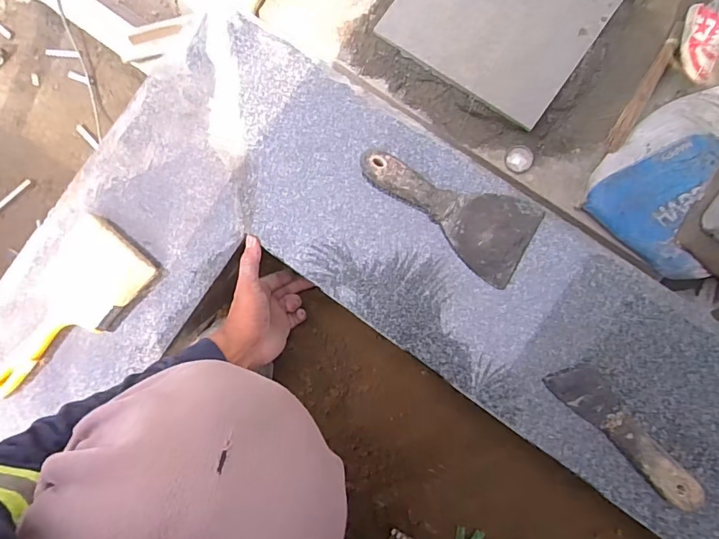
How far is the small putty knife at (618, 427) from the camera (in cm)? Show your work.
Opposite edges: (560, 370), (704, 505)
Real size parallel to the image plane ≈ 19.5 cm
Apparent size = √((704 − 560)² + (505 − 370)²) = 197 px
Focal length ≈ 460 px
Distance from the camera = focal length × real size ÷ apparent size = 460 × 19.5 ÷ 197 = 45.5 cm
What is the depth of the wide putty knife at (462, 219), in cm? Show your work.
Opposite edges: (360, 160), (526, 249)
Real size parallel to the image plane ≈ 20.1 cm
Apparent size = √((526 − 360)² + (249 − 160)²) = 188 px
Distance from the camera = focal length × real size ÷ apparent size = 460 × 20.1 ÷ 188 = 49.2 cm
